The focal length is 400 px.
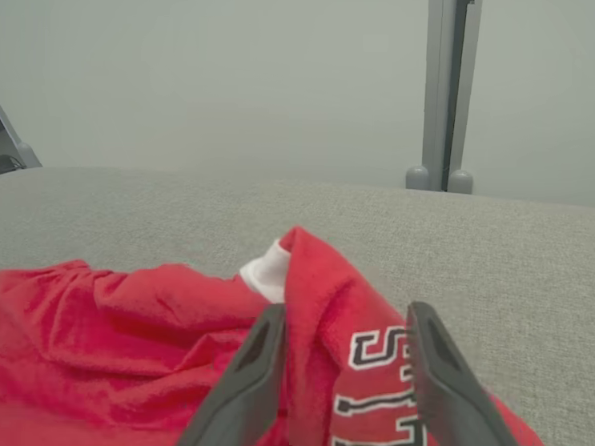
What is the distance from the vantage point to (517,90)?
0.550 m

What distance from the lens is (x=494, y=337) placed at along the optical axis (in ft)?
0.636

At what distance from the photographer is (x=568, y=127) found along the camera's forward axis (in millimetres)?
542

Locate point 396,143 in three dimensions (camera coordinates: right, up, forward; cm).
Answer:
(16.7, 13.1, 67.3)

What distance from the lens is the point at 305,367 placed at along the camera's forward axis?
3.81 inches

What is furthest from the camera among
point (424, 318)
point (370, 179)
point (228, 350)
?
point (370, 179)

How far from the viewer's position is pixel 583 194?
575mm

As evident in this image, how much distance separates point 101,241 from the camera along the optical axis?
34.0cm

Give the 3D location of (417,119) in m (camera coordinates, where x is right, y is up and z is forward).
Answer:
(0.191, 0.163, 0.639)

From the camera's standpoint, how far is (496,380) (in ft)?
0.566

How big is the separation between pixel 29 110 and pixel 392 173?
2.778 feet

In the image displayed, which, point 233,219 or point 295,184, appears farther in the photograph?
point 295,184

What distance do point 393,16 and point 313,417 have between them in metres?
0.602

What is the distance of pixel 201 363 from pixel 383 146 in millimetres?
599

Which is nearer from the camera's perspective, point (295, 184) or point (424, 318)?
point (424, 318)

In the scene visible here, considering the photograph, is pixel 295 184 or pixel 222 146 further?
pixel 222 146

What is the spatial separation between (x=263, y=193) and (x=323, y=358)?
11.90 inches

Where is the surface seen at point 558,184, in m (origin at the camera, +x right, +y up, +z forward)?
(0.404, 0.062, 0.586)

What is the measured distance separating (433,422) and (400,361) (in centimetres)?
1.9

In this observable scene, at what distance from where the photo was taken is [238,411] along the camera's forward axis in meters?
0.073

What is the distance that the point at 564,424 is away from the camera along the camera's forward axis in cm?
14.9

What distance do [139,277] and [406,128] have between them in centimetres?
57.1

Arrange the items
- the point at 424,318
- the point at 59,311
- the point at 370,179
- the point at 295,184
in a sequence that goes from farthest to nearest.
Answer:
the point at 370,179
the point at 295,184
the point at 59,311
the point at 424,318
